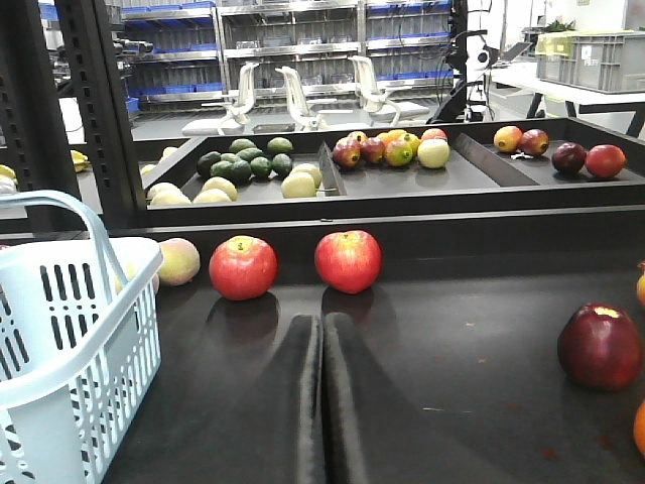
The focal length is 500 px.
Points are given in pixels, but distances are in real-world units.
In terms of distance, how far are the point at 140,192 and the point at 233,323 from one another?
14.34 inches

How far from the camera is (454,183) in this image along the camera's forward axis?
1215 mm

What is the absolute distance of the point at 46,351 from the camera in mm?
601

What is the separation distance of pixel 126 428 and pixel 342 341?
461 millimetres

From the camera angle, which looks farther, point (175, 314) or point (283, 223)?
point (283, 223)

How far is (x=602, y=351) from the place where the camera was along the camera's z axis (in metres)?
0.48

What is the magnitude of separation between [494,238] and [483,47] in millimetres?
1561

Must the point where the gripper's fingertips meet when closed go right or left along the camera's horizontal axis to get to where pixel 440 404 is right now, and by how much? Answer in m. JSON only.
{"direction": "right", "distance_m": 0.122}

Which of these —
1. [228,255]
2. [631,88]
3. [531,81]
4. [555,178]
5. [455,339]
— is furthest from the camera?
[531,81]

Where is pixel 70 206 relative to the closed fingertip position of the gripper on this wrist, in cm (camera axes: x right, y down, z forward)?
(-20.2, -4.7, 28.6)

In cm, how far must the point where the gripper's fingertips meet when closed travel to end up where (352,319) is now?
56.0

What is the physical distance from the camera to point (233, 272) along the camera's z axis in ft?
2.28

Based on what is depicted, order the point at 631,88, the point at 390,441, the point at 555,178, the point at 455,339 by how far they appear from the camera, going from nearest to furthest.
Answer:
the point at 390,441, the point at 455,339, the point at 555,178, the point at 631,88

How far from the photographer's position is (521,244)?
823mm

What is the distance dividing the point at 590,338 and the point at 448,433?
165 mm

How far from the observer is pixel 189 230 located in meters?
0.83

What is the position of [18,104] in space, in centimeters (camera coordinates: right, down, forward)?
(-48.1, -19.7, 80.6)

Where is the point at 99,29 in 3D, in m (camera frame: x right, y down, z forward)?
(-0.344, -0.309, 0.786)

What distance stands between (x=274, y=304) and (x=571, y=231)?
49.2cm

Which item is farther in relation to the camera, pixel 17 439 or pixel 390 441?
pixel 17 439

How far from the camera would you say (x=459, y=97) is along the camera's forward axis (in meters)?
2.35

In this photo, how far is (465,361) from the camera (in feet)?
1.87

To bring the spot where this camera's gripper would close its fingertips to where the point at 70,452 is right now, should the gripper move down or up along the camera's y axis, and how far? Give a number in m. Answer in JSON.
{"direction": "down", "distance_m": 0.140}

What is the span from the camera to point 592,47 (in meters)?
2.02

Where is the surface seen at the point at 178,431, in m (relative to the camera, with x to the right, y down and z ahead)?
(-0.139, 0.201, 0.496)

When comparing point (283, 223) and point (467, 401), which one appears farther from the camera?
point (283, 223)

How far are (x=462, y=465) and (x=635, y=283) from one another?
30.90 inches
